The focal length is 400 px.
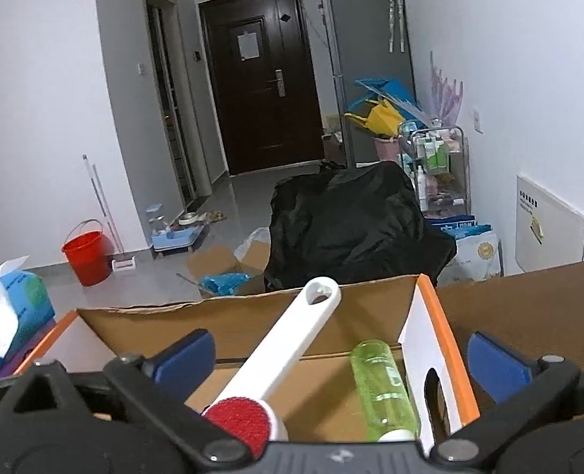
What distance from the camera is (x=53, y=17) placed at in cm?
209.6

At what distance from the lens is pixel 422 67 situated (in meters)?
2.266

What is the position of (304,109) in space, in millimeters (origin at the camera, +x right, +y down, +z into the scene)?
(125, -1471, 4448)

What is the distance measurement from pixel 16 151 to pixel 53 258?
893 mm

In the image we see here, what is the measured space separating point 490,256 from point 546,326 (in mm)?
1259

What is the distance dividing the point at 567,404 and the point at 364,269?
1245 mm

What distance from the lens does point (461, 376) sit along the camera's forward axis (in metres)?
0.189

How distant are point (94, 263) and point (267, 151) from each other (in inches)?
103.51

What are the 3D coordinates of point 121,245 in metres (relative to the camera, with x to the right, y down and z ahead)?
(-1.249, 0.061, 2.719)

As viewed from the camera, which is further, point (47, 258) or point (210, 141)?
point (210, 141)

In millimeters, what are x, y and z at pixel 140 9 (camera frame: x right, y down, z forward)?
(-1325, -1875, 2767)

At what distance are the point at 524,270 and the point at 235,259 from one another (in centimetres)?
129.0

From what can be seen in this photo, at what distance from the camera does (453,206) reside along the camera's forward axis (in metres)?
1.823

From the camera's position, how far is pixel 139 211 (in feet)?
8.728

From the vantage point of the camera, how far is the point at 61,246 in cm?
274.1

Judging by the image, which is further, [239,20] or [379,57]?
[239,20]

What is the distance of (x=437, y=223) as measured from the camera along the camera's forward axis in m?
1.691

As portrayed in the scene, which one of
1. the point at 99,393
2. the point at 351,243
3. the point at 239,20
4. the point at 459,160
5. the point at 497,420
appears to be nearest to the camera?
the point at 497,420

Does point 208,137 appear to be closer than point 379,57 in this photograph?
No

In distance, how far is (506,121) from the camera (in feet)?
3.982

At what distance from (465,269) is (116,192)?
2.249 m

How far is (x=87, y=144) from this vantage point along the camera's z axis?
2.443 meters

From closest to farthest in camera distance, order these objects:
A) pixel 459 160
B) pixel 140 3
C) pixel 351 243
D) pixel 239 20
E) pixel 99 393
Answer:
1. pixel 99 393
2. pixel 351 243
3. pixel 459 160
4. pixel 140 3
5. pixel 239 20
